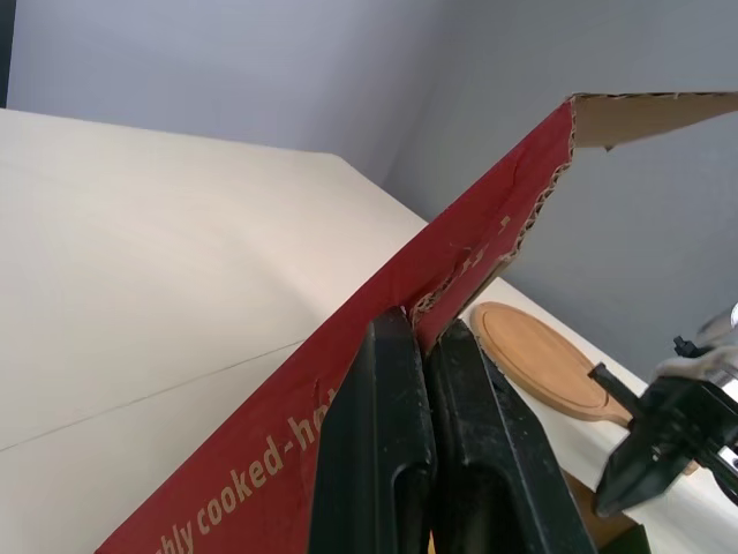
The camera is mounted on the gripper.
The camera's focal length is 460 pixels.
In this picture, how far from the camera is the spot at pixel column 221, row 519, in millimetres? 122 mm.
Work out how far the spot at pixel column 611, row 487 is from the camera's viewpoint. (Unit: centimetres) 27.8 cm.
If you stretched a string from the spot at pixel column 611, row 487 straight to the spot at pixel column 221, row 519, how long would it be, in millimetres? 253 mm.
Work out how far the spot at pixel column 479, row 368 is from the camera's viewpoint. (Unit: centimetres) 7.0 cm.
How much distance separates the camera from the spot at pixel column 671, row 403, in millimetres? 286 mm.
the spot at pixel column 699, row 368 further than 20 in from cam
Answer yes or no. No.
